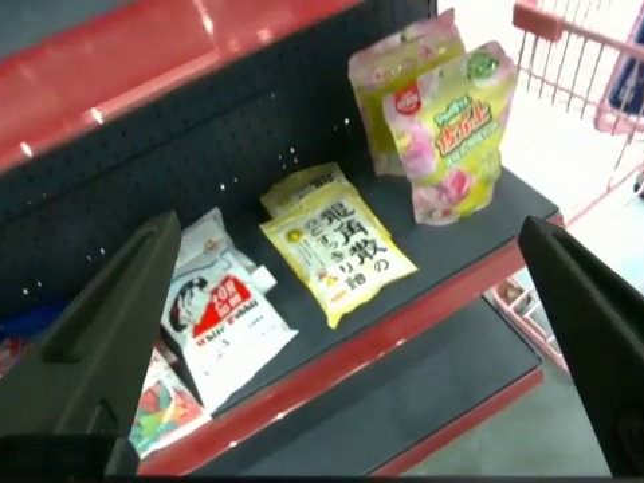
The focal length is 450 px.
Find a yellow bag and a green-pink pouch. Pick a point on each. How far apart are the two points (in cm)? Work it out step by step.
Yellow bag: pixel (341, 255), depth ≈ 57.8 cm
Green-pink pouch: pixel (442, 109), depth ≈ 51.1 cm
Gap across the image ≈ 20.3 cm
Depth gap = 57.8 − 51.1 = 6.7 cm
Distance = √(gap across the image² + depth gap²) = √(20.3² + 6.7²) = 21.4 cm
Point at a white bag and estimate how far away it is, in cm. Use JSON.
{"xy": [220, 309], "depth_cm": 55.0}
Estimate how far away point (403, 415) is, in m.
0.847
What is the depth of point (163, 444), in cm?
49.8
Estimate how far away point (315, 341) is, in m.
0.542
